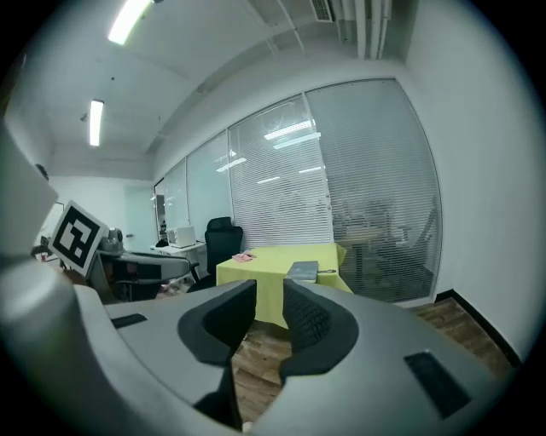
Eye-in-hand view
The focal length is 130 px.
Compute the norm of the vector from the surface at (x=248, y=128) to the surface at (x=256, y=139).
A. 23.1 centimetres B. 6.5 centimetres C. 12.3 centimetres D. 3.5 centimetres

A. 23.1 centimetres

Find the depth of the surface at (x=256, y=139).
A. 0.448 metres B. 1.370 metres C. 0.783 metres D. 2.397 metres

B. 1.370 metres

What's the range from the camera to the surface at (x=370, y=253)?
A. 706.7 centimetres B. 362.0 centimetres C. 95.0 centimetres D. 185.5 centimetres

C. 95.0 centimetres

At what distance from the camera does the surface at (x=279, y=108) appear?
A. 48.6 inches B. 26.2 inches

A. 48.6 inches

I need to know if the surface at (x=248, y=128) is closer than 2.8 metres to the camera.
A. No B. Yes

B. Yes

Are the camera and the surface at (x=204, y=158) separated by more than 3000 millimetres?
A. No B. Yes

A. No

